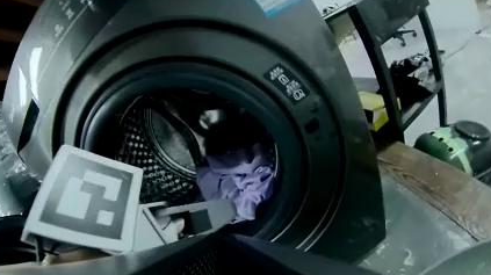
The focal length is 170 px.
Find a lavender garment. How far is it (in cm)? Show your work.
Location: (238, 175)
Opposite edges: (229, 152), (244, 220)
Size in pixels = sqrt((244 - 229)^2 + (220 - 152)^2) = 70 px
True size: about 15.1 cm
Distance from the camera = focal length * true size / size in pixels = 170 * 15.1 / 70 = 36.7 cm
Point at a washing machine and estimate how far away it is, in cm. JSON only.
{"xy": [178, 31], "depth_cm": 16.5}
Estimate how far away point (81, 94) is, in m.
0.191
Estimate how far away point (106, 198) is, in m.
0.101
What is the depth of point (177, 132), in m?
0.697
